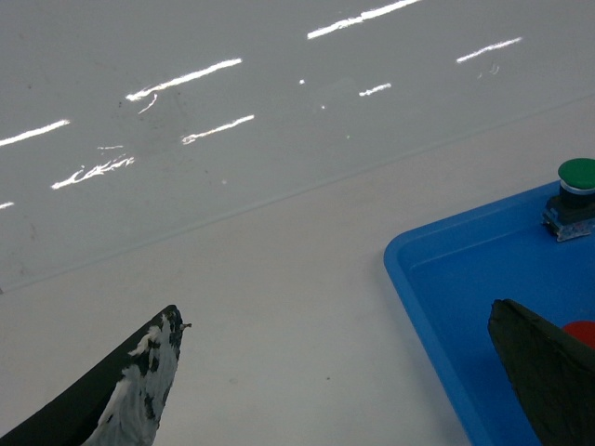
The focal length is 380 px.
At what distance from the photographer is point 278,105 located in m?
0.493

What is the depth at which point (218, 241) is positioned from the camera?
1.645 ft

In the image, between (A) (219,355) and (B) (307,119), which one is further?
(B) (307,119)

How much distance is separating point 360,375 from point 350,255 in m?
0.138

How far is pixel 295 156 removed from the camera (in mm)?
518

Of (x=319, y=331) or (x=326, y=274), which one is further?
(x=326, y=274)

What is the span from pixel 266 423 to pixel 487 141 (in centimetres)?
44.0

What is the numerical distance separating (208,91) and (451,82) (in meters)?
0.323

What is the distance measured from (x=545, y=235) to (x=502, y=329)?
0.331 meters

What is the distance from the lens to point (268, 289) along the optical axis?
0.420 meters

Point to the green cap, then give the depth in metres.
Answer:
[576,171], 0.321 metres

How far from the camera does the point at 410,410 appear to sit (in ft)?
0.970

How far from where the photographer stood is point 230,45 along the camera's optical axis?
1.510ft

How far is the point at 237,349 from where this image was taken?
0.374 metres

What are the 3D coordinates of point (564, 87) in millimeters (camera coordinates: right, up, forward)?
(360, 205, 522)

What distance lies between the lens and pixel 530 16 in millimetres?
486

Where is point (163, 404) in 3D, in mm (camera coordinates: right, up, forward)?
(-34, -41, 88)
